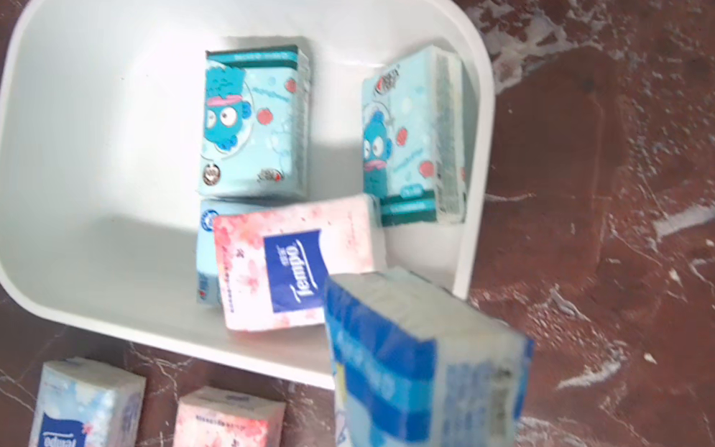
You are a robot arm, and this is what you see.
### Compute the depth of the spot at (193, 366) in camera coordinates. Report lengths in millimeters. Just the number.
304

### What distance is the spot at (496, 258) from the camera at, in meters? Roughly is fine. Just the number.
0.25

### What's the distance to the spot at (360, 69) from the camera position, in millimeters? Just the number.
273

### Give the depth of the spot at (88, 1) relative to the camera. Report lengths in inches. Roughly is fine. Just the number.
11

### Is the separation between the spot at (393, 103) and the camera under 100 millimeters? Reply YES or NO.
NO.

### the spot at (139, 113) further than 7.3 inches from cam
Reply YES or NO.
YES.

